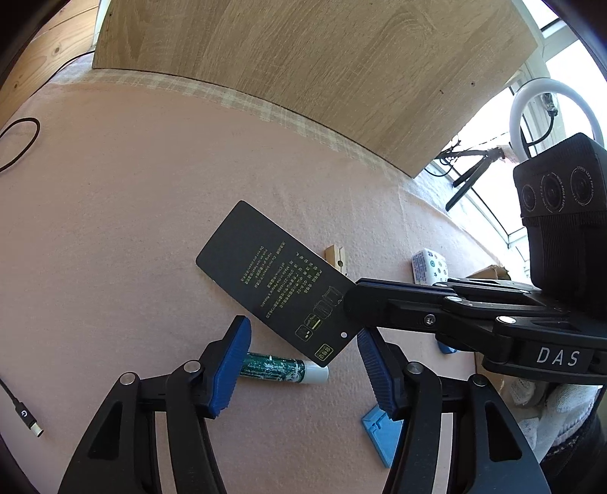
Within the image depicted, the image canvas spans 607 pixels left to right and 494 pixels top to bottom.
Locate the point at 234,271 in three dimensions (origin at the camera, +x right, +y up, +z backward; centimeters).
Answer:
(-4.0, -0.7, -12.9)

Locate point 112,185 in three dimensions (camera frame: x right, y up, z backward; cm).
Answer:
(-14.0, 5.3, -12.0)

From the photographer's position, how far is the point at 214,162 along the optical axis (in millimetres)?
173

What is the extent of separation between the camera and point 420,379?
0.217 feet

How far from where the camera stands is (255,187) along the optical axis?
18.5 cm

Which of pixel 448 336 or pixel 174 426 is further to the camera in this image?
pixel 448 336

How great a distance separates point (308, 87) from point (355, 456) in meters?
0.39

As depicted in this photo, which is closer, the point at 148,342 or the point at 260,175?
the point at 148,342

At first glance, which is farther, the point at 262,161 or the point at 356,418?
the point at 262,161

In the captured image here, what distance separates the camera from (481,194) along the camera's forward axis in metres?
0.62

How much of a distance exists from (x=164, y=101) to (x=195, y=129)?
6.2 centimetres

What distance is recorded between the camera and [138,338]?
0.338 ft

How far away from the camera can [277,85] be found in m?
0.23

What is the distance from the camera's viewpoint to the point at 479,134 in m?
0.36

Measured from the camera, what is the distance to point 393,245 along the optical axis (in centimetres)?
25.2

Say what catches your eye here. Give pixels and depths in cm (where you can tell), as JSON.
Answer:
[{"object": "dark printed card", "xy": [273, 281], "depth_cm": 12.2}, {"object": "green tube", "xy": [281, 371], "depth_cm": 12.4}, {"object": "wooden board", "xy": [304, 57], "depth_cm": 19.9}, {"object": "black cable", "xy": [23, 412]}]

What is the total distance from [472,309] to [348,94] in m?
0.29

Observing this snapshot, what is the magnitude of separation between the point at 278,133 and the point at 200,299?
19.1 cm
